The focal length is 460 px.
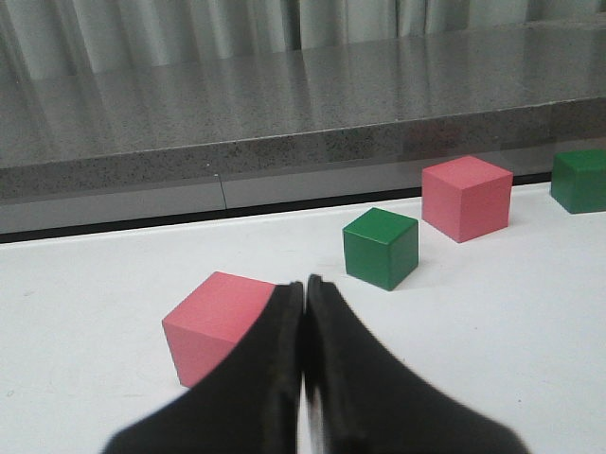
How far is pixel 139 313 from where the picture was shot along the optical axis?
0.421 metres

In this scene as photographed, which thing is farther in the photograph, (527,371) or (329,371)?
(527,371)

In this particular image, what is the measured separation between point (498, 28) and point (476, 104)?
1.976 feet

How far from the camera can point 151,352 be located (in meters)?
0.374

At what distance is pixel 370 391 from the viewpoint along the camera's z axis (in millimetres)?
70

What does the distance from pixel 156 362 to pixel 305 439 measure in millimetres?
170

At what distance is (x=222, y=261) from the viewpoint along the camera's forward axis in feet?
1.581

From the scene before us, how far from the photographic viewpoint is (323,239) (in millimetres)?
495

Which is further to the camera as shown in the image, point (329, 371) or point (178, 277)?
point (178, 277)

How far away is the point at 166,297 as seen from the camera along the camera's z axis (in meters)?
0.439

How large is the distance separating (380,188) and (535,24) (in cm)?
73.8

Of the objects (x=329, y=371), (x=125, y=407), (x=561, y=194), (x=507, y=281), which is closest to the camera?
(x=329, y=371)

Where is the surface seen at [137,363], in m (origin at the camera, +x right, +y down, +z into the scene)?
(-0.130, 0.123, 0.365)

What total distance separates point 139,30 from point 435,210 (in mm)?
932

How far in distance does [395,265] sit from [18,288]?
0.382 m

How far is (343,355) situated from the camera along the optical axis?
82 mm

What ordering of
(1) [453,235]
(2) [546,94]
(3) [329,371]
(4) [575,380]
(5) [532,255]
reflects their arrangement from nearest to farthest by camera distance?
1. (3) [329,371]
2. (4) [575,380]
3. (5) [532,255]
4. (1) [453,235]
5. (2) [546,94]

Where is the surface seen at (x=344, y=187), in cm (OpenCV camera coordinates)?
(4.8, -2.2, 55.5)

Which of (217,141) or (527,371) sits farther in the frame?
(217,141)

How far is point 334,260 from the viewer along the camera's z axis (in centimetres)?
45.9

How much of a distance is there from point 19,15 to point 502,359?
1.200 metres

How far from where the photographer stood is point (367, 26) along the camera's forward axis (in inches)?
42.81

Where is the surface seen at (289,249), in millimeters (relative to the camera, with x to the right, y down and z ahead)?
(-15, 45, 487)
